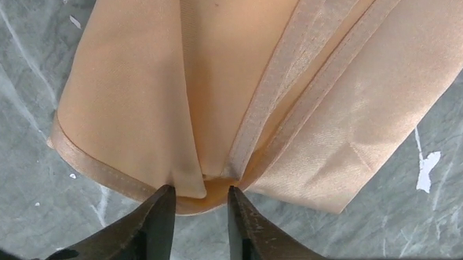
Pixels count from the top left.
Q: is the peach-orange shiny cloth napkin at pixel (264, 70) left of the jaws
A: no
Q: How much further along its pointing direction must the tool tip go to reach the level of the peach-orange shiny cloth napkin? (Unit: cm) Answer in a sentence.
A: Moving straight along its axis, the tool tip reaches the level of the peach-orange shiny cloth napkin after 3.1 cm.
